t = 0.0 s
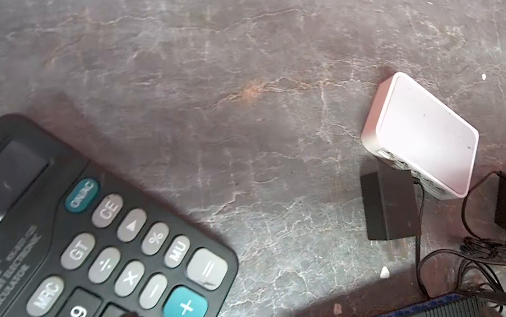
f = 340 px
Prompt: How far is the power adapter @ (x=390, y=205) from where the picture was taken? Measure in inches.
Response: About 9.5 inches.

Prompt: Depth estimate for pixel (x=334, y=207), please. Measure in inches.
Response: About 10.2 inches.

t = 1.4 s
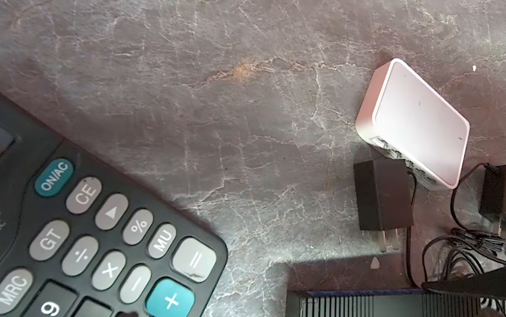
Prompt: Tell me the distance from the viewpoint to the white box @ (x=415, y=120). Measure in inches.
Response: About 10.3 inches.

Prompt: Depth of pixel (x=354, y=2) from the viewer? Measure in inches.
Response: About 11.2 inches.

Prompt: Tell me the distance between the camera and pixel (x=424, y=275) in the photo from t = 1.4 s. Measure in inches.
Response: About 10.6 inches.

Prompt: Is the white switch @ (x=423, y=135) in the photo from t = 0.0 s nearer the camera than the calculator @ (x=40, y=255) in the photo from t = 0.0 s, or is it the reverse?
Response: The calculator.

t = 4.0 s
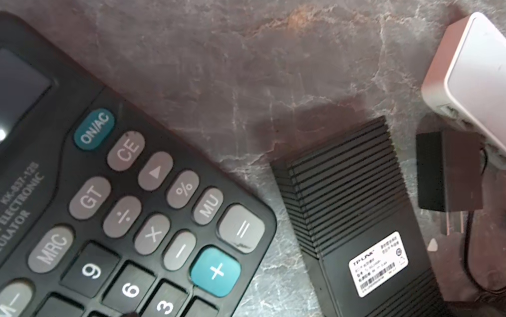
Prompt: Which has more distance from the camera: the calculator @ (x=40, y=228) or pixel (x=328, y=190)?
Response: Pixel (x=328, y=190).

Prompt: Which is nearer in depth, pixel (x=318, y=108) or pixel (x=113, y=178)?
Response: Pixel (x=113, y=178).

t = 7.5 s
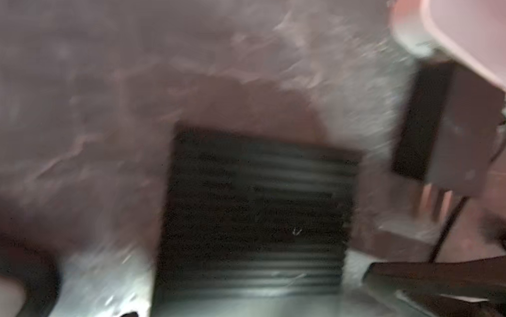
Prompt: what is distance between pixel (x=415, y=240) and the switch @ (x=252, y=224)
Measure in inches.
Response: About 3.8 inches.

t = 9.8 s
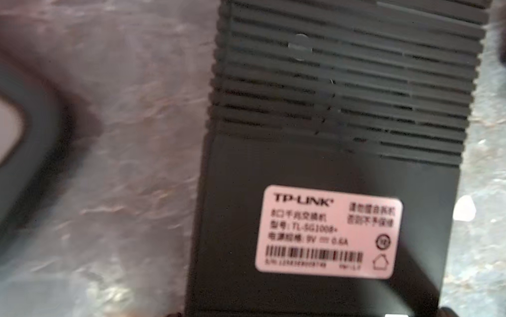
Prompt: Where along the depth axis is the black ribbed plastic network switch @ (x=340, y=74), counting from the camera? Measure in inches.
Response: About 3.0 inches.

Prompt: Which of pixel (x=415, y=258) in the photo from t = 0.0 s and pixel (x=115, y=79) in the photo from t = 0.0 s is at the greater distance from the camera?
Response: Pixel (x=415, y=258) in the photo from t = 0.0 s.

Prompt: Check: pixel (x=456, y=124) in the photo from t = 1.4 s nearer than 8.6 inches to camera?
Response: No.

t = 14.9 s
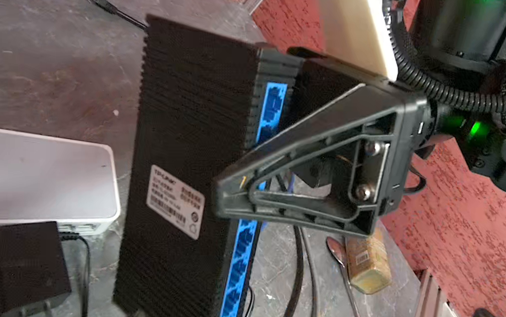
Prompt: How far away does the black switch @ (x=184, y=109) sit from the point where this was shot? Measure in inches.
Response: About 5.7 inches.

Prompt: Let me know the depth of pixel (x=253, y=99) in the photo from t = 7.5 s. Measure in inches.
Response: About 5.3 inches.

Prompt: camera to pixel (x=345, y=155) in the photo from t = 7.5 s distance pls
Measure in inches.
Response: About 4.7 inches.

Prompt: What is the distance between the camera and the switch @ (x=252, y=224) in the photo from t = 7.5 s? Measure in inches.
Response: About 4.6 inches.

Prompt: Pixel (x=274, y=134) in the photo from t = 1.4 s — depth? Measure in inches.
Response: About 9.5 inches.

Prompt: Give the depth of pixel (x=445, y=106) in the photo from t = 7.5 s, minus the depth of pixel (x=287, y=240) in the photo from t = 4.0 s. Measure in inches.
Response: -2.8 inches.

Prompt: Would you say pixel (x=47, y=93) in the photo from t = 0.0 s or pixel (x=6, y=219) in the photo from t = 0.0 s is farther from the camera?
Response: Pixel (x=47, y=93) in the photo from t = 0.0 s.

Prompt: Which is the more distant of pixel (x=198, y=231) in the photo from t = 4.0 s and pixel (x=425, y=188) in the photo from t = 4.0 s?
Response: Pixel (x=425, y=188) in the photo from t = 4.0 s.

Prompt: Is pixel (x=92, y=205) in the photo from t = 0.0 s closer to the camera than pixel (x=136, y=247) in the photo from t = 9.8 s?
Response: No.

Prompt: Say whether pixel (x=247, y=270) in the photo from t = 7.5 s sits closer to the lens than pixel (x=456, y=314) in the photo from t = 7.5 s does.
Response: Yes.

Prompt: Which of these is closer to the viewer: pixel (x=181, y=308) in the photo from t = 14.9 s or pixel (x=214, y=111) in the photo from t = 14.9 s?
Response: Pixel (x=214, y=111) in the photo from t = 14.9 s.

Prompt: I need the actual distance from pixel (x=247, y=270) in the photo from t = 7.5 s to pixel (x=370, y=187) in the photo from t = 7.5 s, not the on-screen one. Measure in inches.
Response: About 2.7 inches.

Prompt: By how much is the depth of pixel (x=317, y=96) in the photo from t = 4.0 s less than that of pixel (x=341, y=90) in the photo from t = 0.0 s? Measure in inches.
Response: 3.0 inches.

